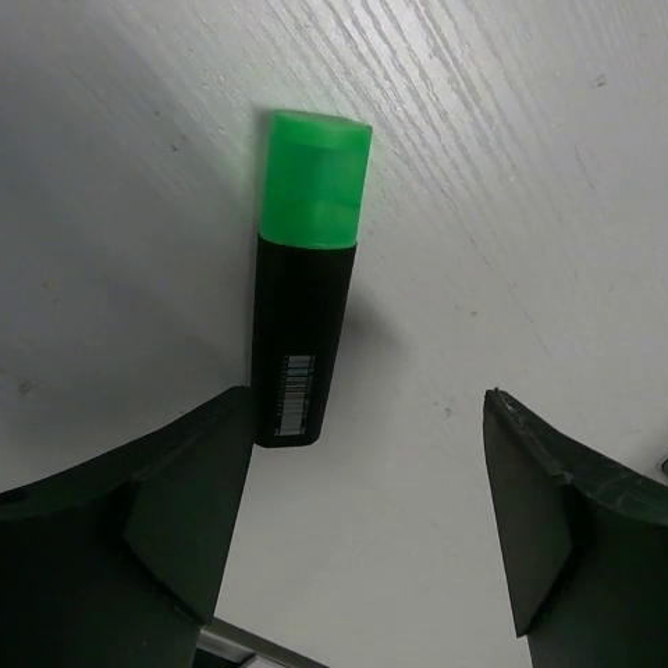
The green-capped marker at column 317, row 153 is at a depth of 13.7 centimeters.
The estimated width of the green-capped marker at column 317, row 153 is 2.5 centimeters.
